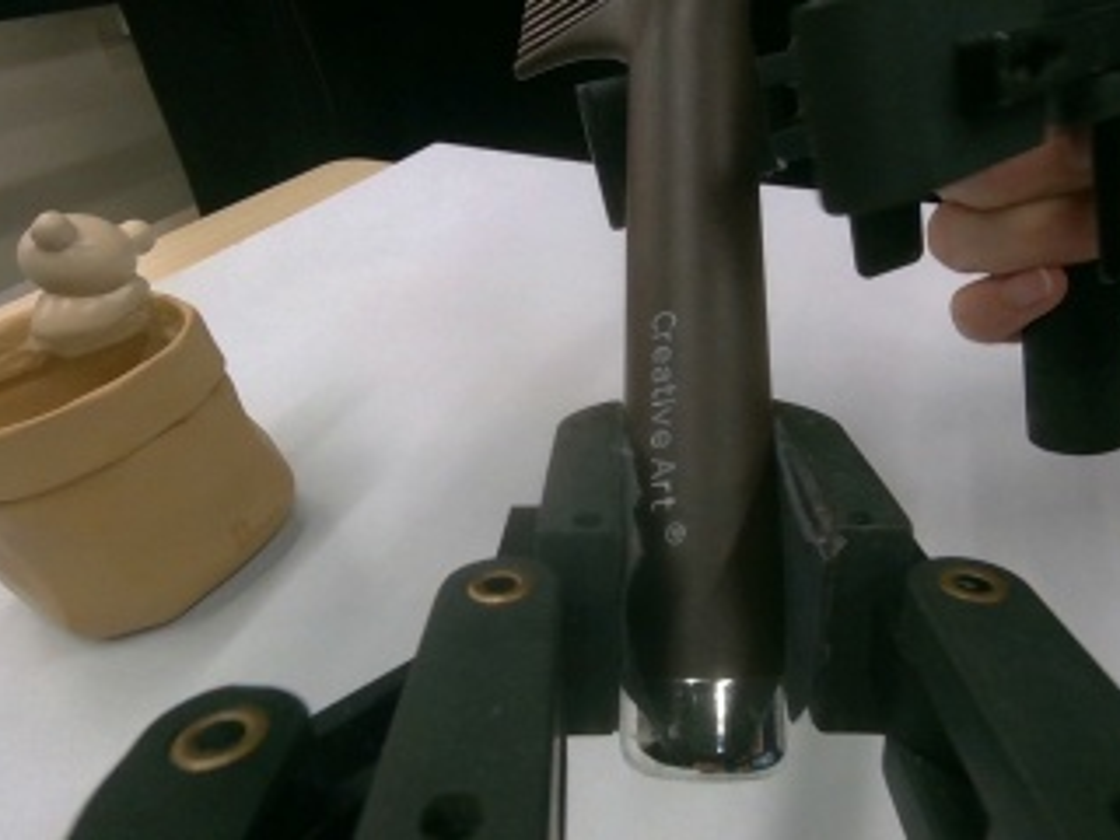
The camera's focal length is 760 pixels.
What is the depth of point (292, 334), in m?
0.359
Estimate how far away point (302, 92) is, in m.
1.253
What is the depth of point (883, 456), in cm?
28.2
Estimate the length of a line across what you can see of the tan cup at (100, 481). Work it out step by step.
True size ≈ 9.6 cm
Opposite edges: (7, 324), (178, 613)
Apparent size = √((178 − 7)² + (613 − 324)²) = 336 px
